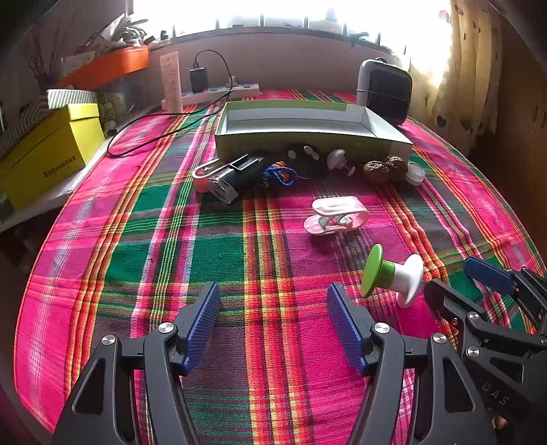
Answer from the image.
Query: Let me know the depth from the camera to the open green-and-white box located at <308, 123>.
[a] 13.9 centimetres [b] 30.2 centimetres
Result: b
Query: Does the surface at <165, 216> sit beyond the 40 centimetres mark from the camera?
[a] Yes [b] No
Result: b
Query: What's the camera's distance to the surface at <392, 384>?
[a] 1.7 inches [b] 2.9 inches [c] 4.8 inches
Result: a
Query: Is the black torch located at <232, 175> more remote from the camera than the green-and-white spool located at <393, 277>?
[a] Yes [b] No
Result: a
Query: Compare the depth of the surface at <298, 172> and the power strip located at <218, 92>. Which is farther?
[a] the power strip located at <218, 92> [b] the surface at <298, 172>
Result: a
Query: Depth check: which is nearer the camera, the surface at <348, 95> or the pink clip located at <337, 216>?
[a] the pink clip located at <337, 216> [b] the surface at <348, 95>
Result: a
